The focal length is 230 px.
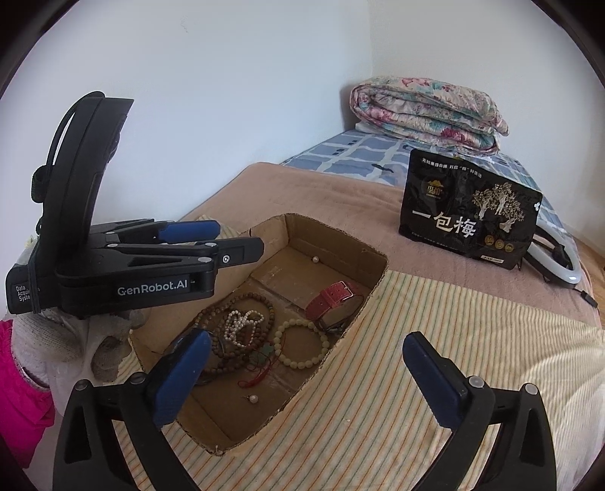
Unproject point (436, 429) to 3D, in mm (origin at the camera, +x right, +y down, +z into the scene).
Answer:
(129, 163, 155)

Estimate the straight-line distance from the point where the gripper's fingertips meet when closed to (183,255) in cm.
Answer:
7.8

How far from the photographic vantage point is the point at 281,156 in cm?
71.2

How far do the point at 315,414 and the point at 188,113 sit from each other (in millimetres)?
572

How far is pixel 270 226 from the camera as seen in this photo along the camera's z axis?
31.7 cm

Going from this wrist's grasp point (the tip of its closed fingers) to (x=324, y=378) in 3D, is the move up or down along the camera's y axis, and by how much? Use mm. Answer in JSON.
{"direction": "down", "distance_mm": 81}

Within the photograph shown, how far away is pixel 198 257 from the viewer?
10.6 centimetres

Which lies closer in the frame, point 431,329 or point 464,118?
point 431,329

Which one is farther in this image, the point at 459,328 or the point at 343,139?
the point at 343,139

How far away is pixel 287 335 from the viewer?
0.250 m

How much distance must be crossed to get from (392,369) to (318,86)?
0.950 meters

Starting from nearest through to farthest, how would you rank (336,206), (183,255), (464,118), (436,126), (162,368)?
(162,368) < (183,255) < (336,206) < (464,118) < (436,126)

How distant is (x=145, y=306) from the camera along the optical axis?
8.7 cm

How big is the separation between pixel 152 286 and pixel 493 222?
1.348ft

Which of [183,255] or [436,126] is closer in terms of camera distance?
[183,255]

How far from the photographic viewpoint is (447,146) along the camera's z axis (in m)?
0.804

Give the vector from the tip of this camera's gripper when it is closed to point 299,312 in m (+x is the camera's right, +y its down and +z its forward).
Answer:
(-0.007, 0.022, 0.142)

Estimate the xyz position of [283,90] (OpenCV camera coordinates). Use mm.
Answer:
(-67, -543, 588)

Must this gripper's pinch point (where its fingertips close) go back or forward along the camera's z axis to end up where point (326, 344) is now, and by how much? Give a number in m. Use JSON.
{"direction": "forward", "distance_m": 0.106}

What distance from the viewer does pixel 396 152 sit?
2.371ft

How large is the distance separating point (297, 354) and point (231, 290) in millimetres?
126

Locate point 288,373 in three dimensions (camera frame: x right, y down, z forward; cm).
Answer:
(-1.6, 11.3, 21.7)

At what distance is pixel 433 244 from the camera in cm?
34.8

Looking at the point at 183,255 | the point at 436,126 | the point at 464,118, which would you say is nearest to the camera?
the point at 183,255

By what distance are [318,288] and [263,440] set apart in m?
0.191

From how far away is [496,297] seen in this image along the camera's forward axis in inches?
9.71

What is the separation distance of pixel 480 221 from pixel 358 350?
0.273 meters
